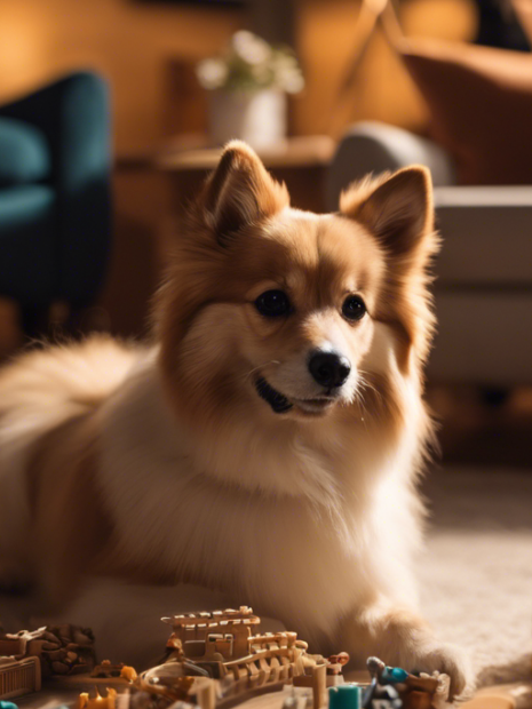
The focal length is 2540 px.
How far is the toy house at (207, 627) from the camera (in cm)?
212.5
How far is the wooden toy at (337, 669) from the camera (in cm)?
213.6
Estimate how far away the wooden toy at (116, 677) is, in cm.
213.5
